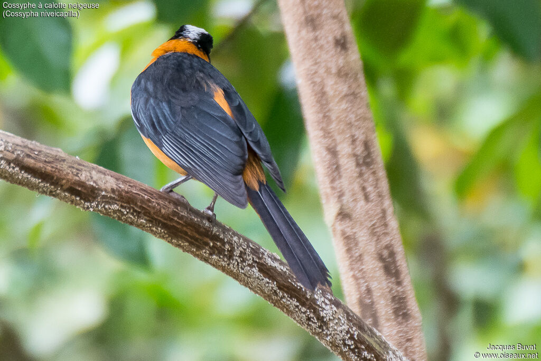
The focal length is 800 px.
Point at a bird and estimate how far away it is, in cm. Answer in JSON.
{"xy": [215, 141], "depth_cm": 46.4}
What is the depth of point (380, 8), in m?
0.559
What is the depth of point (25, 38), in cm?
51.1
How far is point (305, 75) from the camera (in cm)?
50.9
